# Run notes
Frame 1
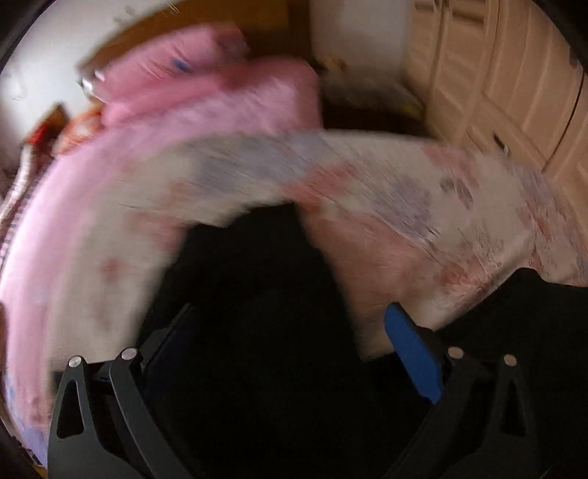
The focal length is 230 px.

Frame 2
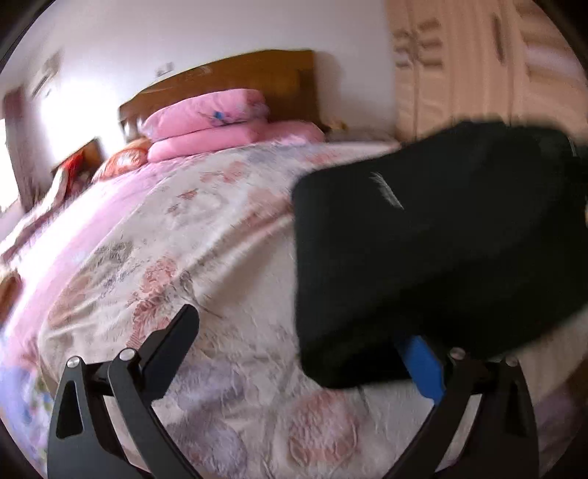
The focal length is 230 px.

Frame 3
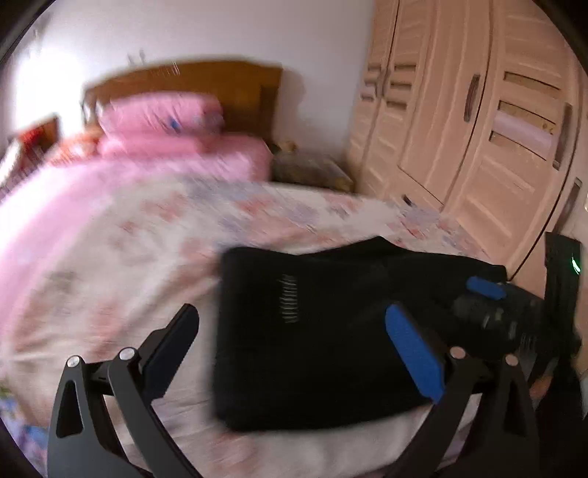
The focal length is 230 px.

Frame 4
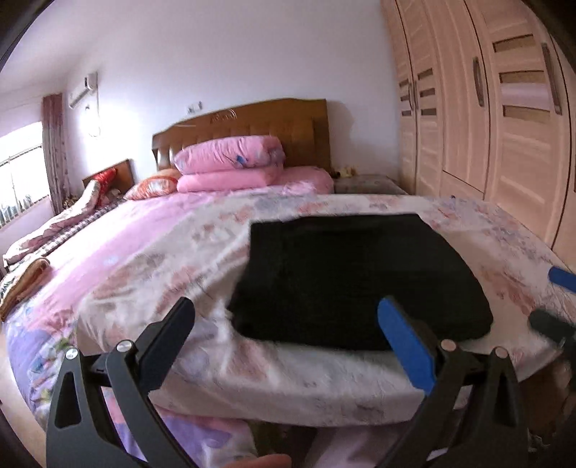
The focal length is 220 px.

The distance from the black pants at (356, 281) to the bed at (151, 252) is 0.461 m.
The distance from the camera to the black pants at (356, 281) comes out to 0.217 m.
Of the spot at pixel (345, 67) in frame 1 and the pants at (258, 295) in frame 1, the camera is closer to the pants at (258, 295) in frame 1.
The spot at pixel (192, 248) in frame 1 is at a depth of 0.206 m.
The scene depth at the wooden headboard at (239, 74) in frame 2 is 1.260 m.
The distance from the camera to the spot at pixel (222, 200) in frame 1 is 0.244 m.
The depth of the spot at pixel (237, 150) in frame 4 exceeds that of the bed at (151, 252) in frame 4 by 0.751 m.
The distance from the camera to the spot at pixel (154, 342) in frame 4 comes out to 0.068 m.
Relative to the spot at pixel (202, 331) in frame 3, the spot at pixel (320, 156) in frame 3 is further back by 1.427 m.
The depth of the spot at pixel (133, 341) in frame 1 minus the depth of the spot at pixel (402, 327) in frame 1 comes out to 0.068 m.
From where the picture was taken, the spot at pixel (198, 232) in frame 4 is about 0.530 m away.
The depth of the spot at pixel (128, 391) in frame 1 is 0.044 m.
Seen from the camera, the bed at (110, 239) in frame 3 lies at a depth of 0.318 m.
